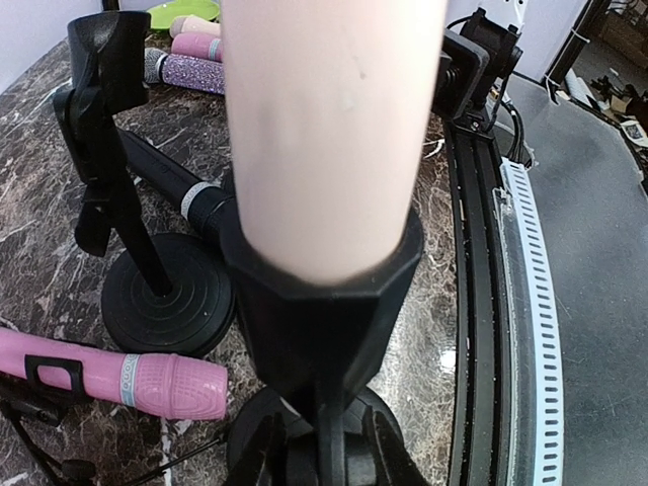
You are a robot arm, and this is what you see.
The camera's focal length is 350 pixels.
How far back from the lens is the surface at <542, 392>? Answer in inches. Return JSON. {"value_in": 10.0}
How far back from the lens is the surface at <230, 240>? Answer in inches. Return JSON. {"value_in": 2.4}
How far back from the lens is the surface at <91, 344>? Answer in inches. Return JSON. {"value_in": 8.9}
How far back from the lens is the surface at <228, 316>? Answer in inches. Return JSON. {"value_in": 9.8}
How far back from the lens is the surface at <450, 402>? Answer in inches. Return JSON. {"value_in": 9.7}
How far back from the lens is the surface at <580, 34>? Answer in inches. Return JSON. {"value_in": 18.4}
